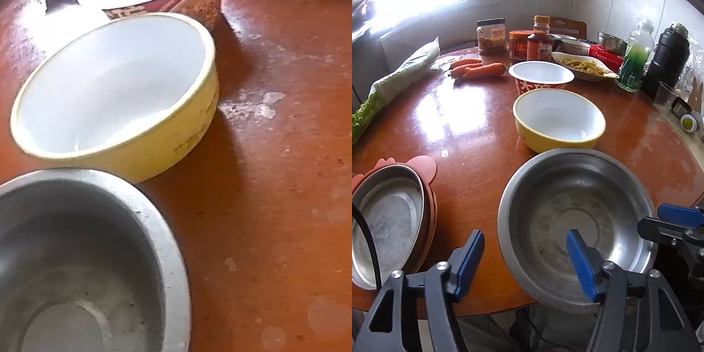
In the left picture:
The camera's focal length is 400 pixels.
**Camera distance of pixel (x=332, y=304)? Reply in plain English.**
Roughly 150 millimeters from the viewpoint.

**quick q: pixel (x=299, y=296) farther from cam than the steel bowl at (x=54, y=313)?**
No.

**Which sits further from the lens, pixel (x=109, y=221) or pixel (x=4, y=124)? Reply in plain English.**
I think pixel (x=4, y=124).

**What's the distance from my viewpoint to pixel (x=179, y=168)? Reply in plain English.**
About 214 millimeters from the camera.

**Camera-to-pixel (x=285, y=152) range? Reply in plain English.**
About 201 millimeters from the camera.

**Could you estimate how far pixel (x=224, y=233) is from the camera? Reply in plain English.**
The depth is 184 millimeters.

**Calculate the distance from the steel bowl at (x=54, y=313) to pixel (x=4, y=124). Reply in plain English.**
The distance is about 174 millimeters.

